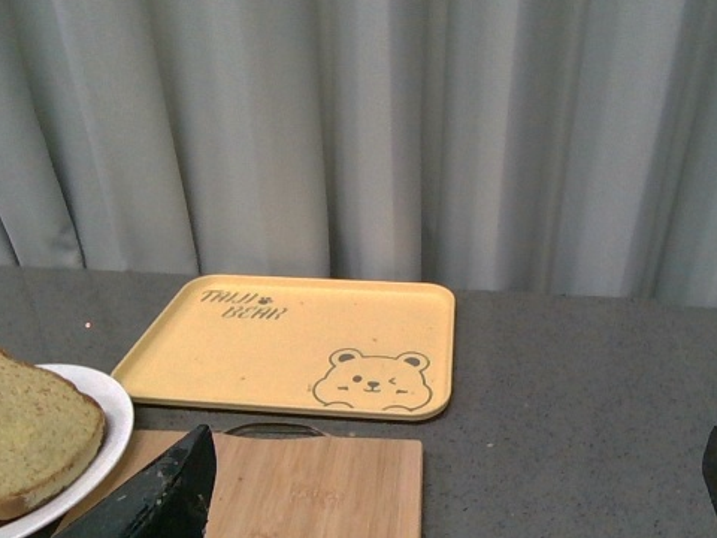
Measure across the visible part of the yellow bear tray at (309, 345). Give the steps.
Real size ≈ 31.6 cm
Edge pixels: (139, 339), (451, 353)
Size in pixels = √((451 - 139)² + (353 - 339)²) = 312 px
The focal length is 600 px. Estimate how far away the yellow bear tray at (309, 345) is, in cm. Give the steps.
Distance = focal length × real size / size in pixels = 600 × 31.6 / 312 = 60.8 cm
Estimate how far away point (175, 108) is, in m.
0.647
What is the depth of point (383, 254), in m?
0.694
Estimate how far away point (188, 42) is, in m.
0.602
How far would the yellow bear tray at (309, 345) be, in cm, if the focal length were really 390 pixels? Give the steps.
Distance = focal length × real size / size in pixels = 390 × 31.6 / 312 = 39.5 cm
